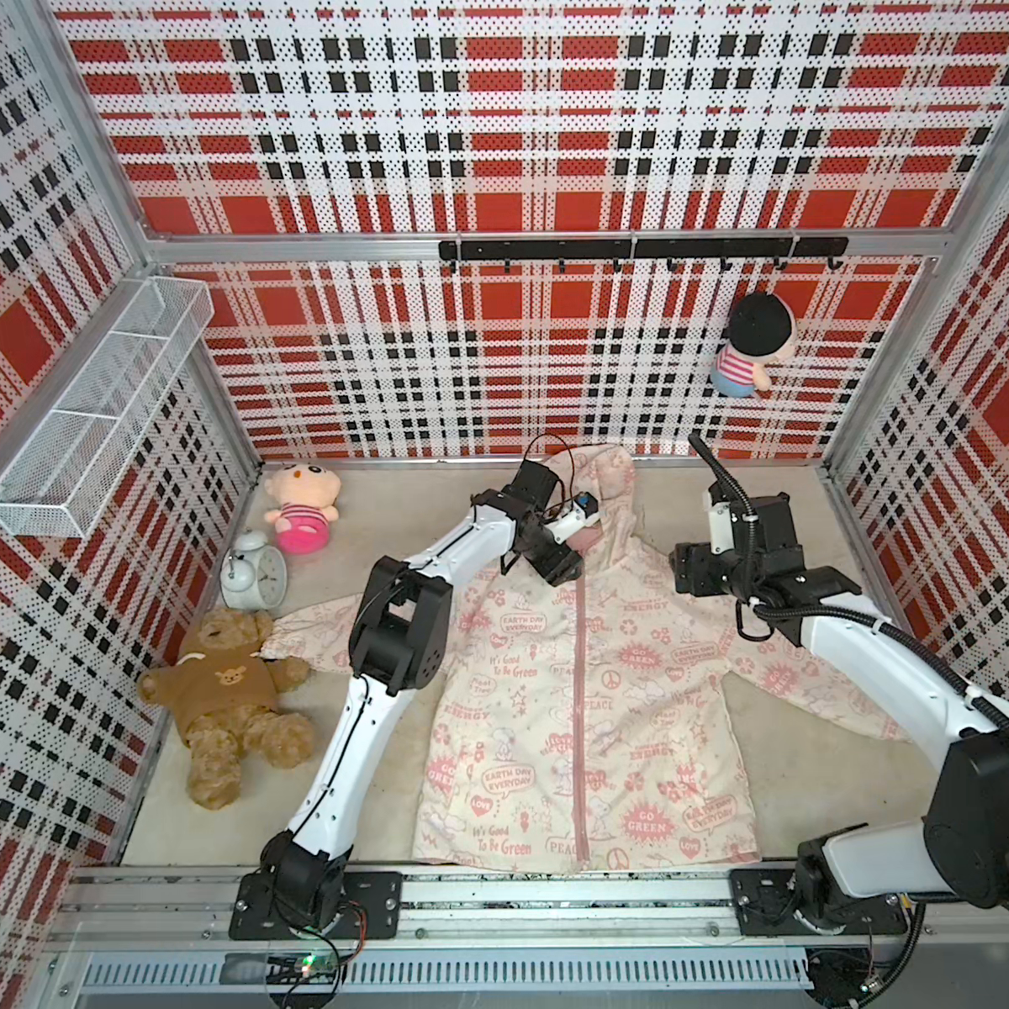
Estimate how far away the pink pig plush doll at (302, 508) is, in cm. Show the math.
Real size: about 16.4 cm
Endpoints: (302, 463), (302, 554)
Apparent size = 554 - 463 = 91 px
Focal length: about 620 px
Depth = focal length * real size / apparent size = 620 * 16.4 / 91 = 111.7 cm
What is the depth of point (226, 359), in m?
1.089
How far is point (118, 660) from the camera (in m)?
0.873
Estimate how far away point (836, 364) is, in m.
1.104
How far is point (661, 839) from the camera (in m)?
0.793
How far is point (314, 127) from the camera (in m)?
0.806
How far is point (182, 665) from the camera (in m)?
0.873
